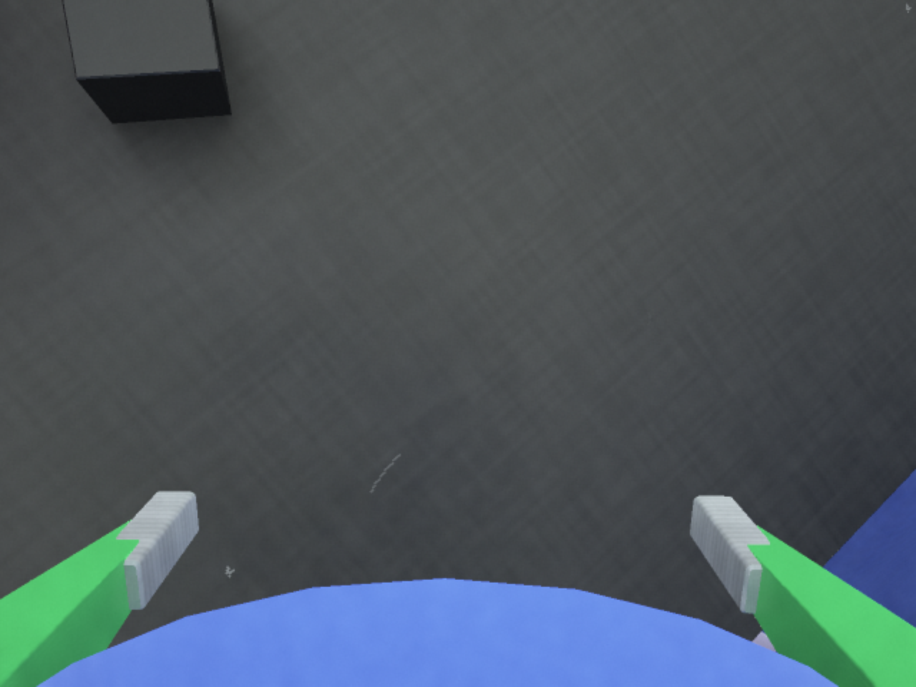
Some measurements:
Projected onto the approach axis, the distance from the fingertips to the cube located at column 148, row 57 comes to 4 centimetres.
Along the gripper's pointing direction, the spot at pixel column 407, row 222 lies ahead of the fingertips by 8 centimetres.
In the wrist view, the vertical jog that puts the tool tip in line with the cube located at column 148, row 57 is 9 centimetres up.
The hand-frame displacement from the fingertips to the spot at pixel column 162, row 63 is 6 centimetres left, 9 centimetres up and 4 centimetres forward.
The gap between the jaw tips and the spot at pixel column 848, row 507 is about 17 centimetres.
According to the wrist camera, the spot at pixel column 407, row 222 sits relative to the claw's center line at 5 centimetres up.
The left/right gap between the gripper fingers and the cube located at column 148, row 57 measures 6 centimetres left.
